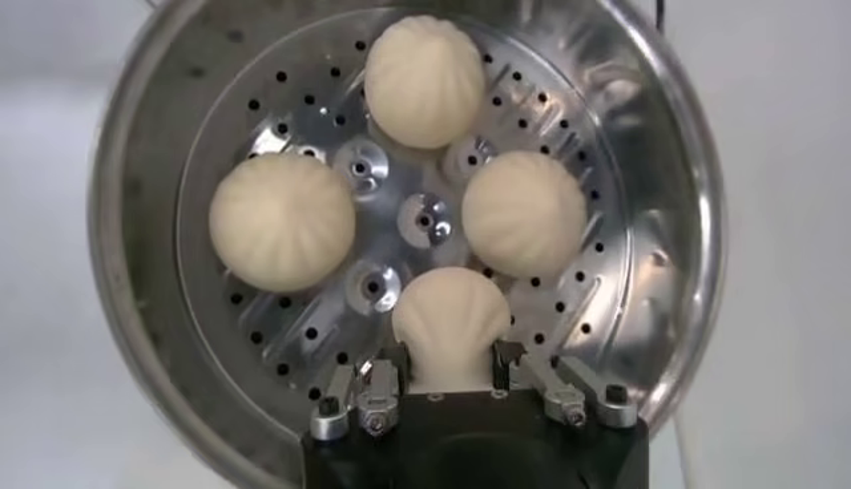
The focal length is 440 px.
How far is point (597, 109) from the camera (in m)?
0.276
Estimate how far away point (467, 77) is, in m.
0.243
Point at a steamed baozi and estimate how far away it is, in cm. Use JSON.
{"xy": [282, 209], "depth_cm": 21.5}
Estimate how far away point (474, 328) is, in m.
0.223
